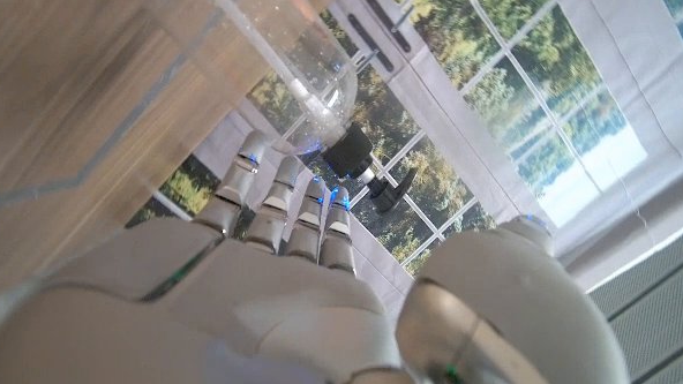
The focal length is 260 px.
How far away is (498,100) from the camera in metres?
0.56

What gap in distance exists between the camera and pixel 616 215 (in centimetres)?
63.1

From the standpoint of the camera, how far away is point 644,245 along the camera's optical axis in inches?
24.57

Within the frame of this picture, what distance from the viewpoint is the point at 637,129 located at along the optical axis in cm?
58.4

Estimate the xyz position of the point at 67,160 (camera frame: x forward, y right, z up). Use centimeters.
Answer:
(26.8, -28.5, 3.0)

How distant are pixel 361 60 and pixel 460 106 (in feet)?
0.76

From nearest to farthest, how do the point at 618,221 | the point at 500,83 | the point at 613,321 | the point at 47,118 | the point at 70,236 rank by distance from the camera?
the point at 47,118
the point at 70,236
the point at 500,83
the point at 618,221
the point at 613,321

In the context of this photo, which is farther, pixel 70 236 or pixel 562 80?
pixel 562 80

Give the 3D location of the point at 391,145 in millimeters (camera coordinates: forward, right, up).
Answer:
(579, 111, 95)

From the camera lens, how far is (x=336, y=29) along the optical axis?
0.52m

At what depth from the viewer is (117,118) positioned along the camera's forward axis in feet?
0.90

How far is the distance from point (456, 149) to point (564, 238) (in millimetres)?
362

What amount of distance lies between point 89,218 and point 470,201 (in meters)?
0.75

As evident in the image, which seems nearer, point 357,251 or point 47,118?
point 47,118

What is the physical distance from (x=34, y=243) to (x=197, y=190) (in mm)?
268

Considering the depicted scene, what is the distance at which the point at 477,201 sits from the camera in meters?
0.62

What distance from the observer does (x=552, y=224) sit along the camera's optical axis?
25.04 inches

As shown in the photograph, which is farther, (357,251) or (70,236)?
(357,251)

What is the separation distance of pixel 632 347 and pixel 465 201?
3.635ft

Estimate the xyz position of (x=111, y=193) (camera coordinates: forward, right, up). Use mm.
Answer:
(409, -366, -2)

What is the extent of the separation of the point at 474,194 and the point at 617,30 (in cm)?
40.3

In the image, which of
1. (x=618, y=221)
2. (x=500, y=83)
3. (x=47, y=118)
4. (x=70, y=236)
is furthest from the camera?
(x=618, y=221)

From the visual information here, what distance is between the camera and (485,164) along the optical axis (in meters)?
0.60
